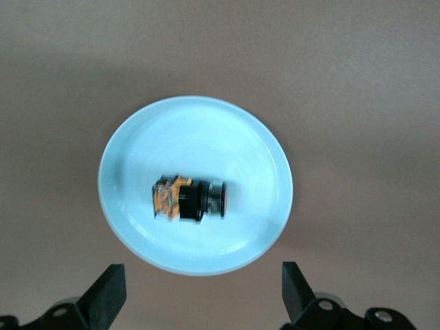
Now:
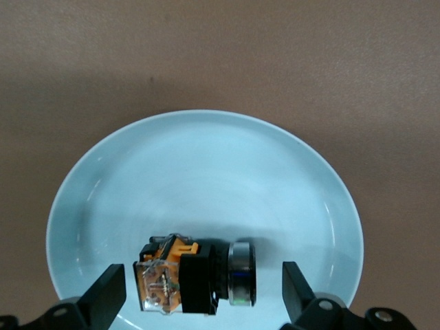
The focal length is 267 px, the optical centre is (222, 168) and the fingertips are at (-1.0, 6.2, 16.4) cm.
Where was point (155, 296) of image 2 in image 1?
[164, 207]
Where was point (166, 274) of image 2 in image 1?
[171, 195]
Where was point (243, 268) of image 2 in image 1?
[217, 194]
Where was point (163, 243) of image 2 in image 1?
[170, 178]
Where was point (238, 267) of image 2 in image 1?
[215, 194]
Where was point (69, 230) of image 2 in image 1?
[111, 169]
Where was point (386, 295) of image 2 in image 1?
[311, 224]
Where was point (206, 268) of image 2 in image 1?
[195, 193]
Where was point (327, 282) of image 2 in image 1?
[271, 211]
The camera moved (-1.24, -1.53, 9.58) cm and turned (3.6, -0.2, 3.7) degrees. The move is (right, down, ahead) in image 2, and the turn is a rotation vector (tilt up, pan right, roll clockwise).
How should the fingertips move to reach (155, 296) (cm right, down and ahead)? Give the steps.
Same point in image 1: (164, 207)
Lens distortion: small
With the camera's turn undone = (164, 207) rotated by (-3.6, 0.2, -3.7) degrees = (168, 228)
Disparity in y = 228 - 296 = -68 px
Pixels from centre = 228 - 168 = 60 px
Depth = (focal length × move down - pixels from centre × move ahead) / disparity = (267 × (-1.53) - 60 × 9.58) / (-68) = (-408.51 - 574.8) / (-68) = -983.31 / (-68) = 14.5 cm
Right of the camera = (x - centre x) × depth / focal length = (155 - 222) × 14.5 / 267 = -3.6 cm
Down from the camera = (y - centre y) × depth / focal length = (296 - 168) × 14.5 / 267 = 7.0 cm
Offset = (right, down, depth) - fingertips = (-3.6, 7.0, 14.5) - (-1.0, 6.2, 16.4) = (-2.6, 0.8, -1.9) cm
Would the fingertips close on that exact spot? maybe
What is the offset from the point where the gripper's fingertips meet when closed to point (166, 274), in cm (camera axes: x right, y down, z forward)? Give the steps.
Same point in image 1: (171, 195)
Lens distortion: small
With the camera's turn undone = (171, 195) rotated by (-3.6, 0.2, -3.7) degrees = (174, 215)
Disparity in y = 215 - 274 = -59 px
Pixels from centre = 215 - 168 = 47 px
Depth = (focal length × move down - pixels from centre × move ahead) / disparity = (267 × (-1.53) - 47 × 9.58) / (-59) = (-408.51 - 450.26) / (-59) = -858.77 / (-59) = 14.6 cm
Right of the camera = (x - centre x) × depth / focal length = (166 - 222) × 14.6 / 267 = -3.1 cm
Down from the camera = (y - centre y) × depth / focal length = (274 - 168) × 14.6 / 267 = 5.8 cm
Offset = (right, down, depth) - fingertips = (-3.1, 5.8, 14.6) - (-1.0, 6.2, 16.4) = (-2.1, -0.4, -1.8) cm
Would the fingertips close on that exact spot? maybe
